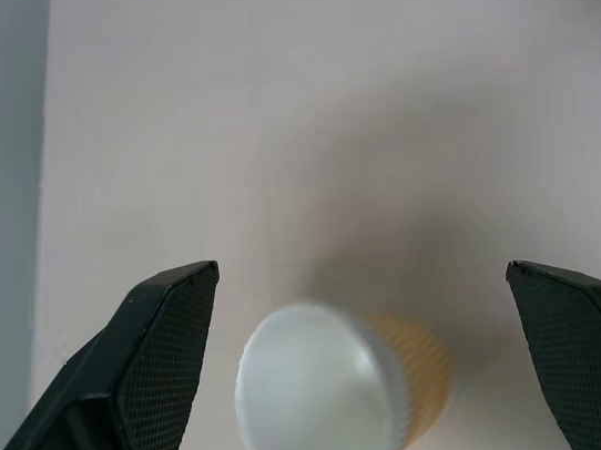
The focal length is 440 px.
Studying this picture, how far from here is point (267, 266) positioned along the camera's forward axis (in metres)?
0.30

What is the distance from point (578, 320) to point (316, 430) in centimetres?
12.3

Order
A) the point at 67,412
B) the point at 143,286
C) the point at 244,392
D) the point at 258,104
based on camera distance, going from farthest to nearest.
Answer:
the point at 258,104
the point at 244,392
the point at 143,286
the point at 67,412

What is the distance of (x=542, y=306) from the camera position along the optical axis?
8.8 centimetres

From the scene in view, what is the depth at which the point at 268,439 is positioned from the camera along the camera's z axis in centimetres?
18.1

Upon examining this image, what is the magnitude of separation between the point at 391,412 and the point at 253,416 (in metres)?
0.07

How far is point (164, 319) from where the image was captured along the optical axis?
71mm

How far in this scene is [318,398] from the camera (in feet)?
0.57

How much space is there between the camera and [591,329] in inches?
2.79

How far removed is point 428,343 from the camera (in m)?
0.20

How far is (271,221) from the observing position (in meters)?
0.31

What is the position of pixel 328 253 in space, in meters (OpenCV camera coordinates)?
(0.018, 0.018, 0.272)

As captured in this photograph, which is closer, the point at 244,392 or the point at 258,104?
the point at 244,392

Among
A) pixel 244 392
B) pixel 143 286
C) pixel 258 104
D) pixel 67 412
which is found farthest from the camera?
pixel 258 104

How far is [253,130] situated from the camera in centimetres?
33.1

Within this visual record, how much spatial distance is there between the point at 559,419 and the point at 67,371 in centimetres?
8.6

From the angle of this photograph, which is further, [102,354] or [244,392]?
[244,392]

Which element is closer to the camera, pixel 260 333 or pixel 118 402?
pixel 118 402

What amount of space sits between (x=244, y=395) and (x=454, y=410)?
0.09m

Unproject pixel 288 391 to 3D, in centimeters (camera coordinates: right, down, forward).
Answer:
(-0.5, 7.1, 18.2)

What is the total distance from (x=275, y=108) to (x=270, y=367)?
7.71 inches

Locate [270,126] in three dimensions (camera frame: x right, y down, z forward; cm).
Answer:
(-2.2, -7.1, 32.0)

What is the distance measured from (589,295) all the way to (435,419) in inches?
5.32
